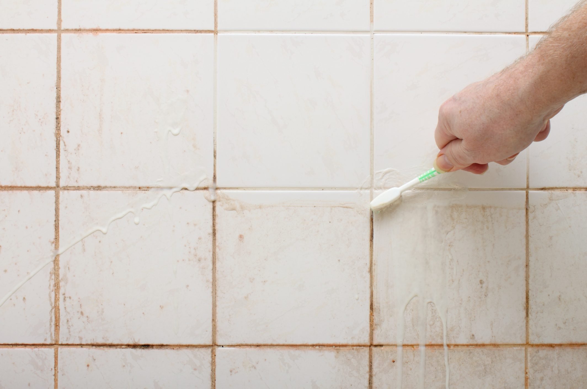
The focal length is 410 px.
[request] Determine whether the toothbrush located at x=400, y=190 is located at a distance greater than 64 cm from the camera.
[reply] no
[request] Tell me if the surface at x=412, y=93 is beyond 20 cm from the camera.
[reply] yes
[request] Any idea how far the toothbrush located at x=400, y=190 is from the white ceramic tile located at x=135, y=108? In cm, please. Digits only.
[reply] 26.6
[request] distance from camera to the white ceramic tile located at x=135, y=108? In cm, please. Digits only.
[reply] 40.0
